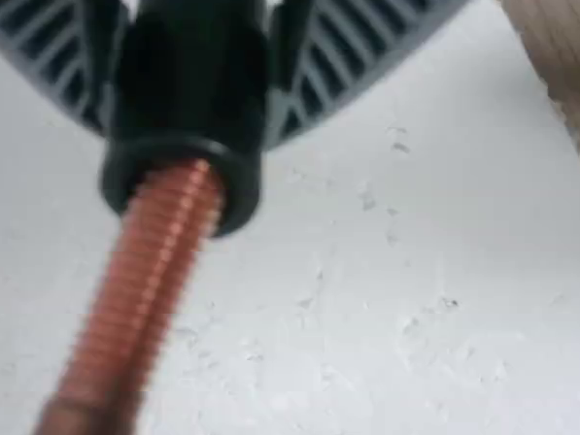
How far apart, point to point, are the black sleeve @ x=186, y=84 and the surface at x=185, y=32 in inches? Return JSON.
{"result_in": 0.4}

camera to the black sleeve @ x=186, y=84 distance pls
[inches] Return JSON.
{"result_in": 2.2}

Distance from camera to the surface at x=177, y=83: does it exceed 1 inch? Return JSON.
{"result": true}

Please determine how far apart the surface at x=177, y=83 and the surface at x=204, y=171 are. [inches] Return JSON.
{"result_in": 0.5}

